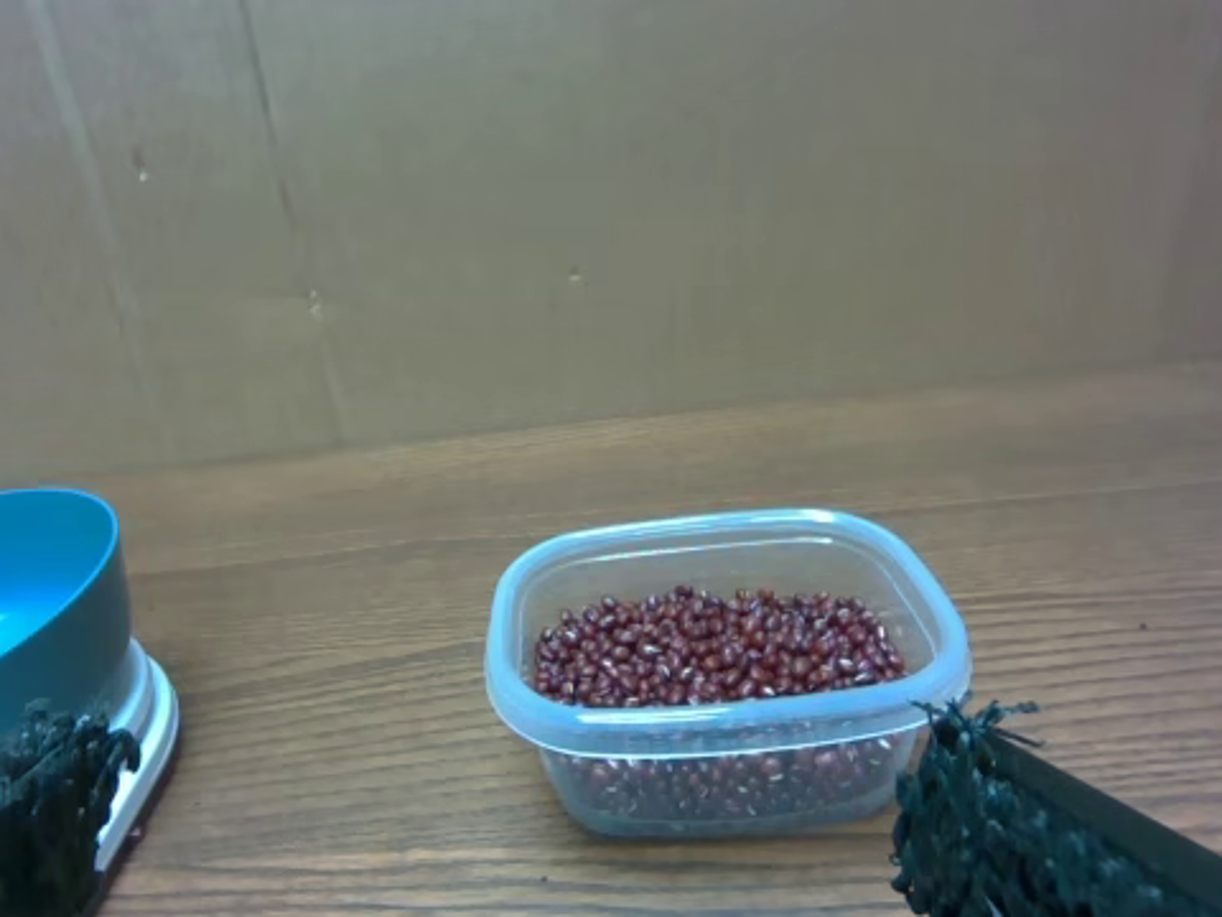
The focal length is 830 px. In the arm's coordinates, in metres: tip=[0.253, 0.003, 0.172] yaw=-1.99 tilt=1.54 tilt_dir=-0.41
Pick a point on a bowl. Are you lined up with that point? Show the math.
Bowl: pixel (772, 765)
Spot straight below the gripper: below the image
Gap right in the image ≈ 0.061 m
Gap up in the image ≈ 0.116 m
Image right, in the arm's axes = (cos(yaw), sin(yaw)) = (cos(-1.99), sin(-1.99)) = (-0.407, -0.913)
Image up, in the arm's axes = (-sin(yaw), cos(yaw)) = (0.913, -0.407)
Move = gap right × image right + gap up × image up = 0.061 × (-0.407, -0.913) + 0.116 × (0.913, -0.407) = (0.081, -0.103) m
New position = tip + move = (0.253, 0.003) + (0.081, -0.103) = (0.334, -0.100) m
Distance to move = √(0.081² + (-0.103)²) = 0.131 m
Lined up (within 0.02 m)? 0.131 ≥ 0.02, so no
